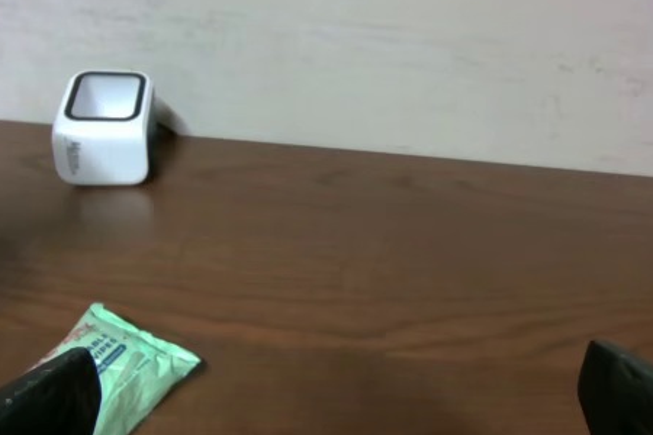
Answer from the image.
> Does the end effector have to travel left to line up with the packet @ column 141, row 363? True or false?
true
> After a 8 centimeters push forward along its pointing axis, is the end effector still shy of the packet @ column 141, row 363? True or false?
true
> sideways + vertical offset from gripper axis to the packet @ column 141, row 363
10.8 centimeters left; 11.0 centimeters down
